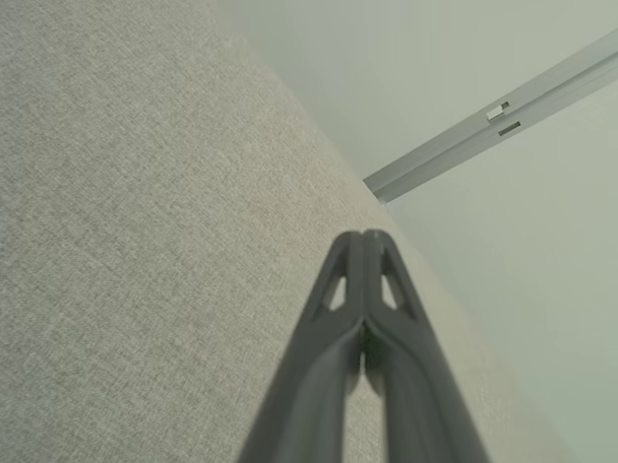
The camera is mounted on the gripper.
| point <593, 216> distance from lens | 806 mm |
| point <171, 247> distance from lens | 237 mm |
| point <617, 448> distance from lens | 1128 mm |
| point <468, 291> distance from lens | 945 mm |
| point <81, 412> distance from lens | 178 mm |
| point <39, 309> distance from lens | 181 mm |
